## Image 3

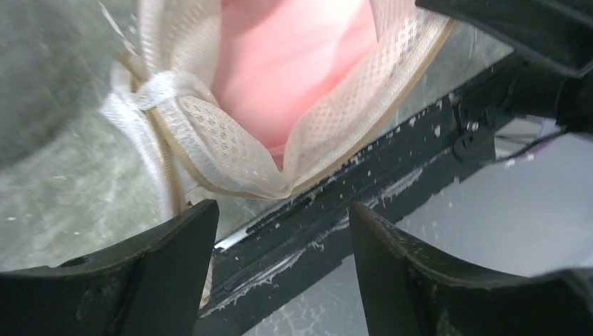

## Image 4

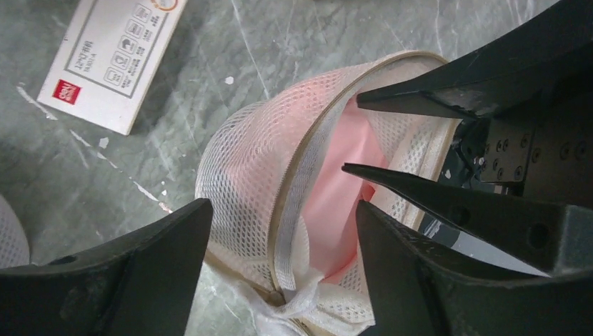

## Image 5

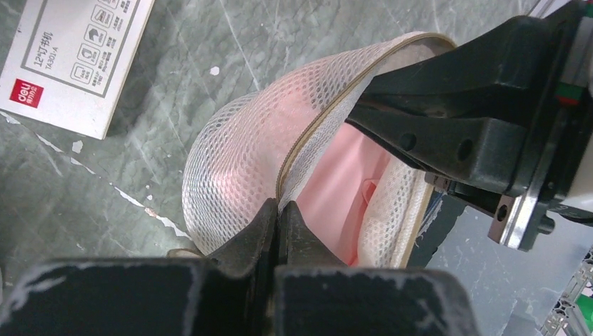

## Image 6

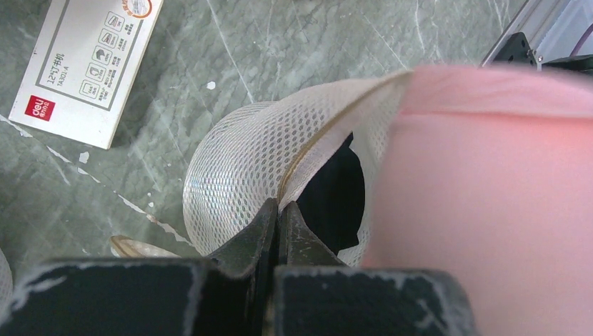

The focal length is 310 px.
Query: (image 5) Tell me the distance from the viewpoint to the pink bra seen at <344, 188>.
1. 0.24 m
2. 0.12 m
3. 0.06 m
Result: 1
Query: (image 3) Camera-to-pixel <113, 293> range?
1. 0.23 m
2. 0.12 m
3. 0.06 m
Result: 3
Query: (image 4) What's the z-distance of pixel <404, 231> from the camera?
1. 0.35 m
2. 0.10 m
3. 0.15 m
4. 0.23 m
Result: 2
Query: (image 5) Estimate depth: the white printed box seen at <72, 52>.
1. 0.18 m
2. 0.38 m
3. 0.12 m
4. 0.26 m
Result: 1
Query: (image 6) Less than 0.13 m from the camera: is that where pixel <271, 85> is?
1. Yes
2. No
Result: 2
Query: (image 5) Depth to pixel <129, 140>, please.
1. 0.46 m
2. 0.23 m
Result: 2
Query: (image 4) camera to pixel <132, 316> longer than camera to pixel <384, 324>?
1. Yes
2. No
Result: 2
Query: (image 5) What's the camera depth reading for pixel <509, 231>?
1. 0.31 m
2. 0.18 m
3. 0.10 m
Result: 3
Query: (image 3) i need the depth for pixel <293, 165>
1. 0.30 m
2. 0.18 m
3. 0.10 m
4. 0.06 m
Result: 2
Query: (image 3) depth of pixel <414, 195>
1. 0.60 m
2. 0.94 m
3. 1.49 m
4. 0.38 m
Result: 4
